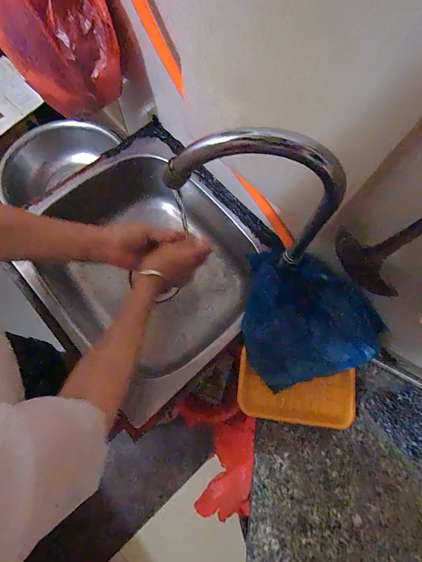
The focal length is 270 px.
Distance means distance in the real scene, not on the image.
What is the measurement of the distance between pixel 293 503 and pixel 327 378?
187 millimetres

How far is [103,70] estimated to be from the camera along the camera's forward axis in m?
0.41

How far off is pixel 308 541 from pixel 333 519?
0.155 ft

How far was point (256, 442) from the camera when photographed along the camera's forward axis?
1.384 ft

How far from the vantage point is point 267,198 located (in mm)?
396

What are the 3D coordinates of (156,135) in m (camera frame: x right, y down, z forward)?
(-0.111, -0.296, 0.556)

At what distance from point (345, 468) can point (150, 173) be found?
2.085 feet

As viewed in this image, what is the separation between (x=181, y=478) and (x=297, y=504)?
2.664 ft

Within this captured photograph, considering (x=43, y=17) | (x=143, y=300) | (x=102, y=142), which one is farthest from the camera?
(x=102, y=142)

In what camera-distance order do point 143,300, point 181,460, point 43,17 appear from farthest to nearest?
point 181,460, point 143,300, point 43,17

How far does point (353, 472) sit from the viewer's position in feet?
1.37

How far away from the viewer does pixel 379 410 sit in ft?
1.40

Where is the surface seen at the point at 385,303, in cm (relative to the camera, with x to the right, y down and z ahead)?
(22.4, 2.9, 35.2)

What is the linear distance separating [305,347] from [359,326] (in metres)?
0.08

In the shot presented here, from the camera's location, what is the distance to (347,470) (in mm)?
417

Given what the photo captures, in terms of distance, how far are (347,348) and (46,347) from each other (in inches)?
17.66

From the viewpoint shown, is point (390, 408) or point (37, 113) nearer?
point (390, 408)

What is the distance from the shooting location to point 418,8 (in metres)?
0.13

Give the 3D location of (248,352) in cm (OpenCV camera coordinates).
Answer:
(6.1, 11.5, 44.0)

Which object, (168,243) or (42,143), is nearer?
(168,243)

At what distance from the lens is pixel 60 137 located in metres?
0.80

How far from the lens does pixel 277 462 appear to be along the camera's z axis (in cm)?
41.5
